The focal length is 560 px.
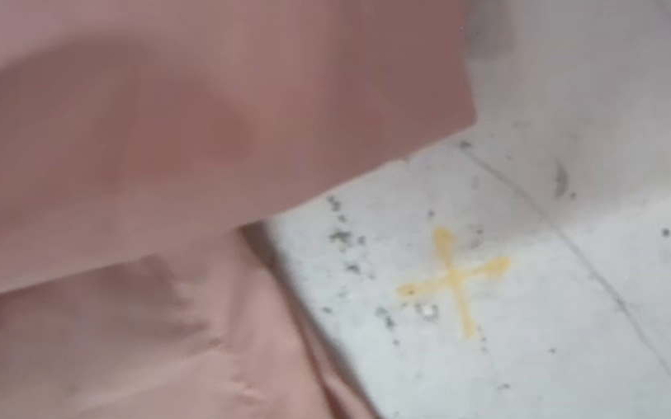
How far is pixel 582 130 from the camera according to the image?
10.6 centimetres

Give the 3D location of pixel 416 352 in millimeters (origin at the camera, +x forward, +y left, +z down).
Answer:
(133, -20, 32)

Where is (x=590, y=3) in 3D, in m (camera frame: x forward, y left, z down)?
(0.097, -0.048, -0.036)

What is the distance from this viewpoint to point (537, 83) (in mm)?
105

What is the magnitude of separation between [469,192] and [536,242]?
0.060 ft

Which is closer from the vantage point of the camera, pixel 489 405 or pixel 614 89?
pixel 614 89

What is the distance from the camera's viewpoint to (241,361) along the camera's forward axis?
0.135 m

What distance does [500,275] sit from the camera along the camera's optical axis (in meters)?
0.121

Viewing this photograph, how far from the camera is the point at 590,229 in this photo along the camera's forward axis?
11.3cm

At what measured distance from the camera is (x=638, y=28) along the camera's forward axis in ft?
0.318

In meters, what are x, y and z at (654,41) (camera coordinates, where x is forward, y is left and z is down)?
(0.097, -0.061, -0.030)

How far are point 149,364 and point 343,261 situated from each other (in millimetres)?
46

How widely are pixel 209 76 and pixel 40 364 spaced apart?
0.067 m

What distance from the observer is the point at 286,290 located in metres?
0.134

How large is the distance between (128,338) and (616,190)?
4.19 inches

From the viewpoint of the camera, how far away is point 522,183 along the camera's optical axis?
0.369 feet

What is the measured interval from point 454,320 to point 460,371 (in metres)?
0.013

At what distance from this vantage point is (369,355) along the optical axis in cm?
13.6

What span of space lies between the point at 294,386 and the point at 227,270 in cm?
3.2

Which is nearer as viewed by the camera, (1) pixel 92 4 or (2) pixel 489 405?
(1) pixel 92 4
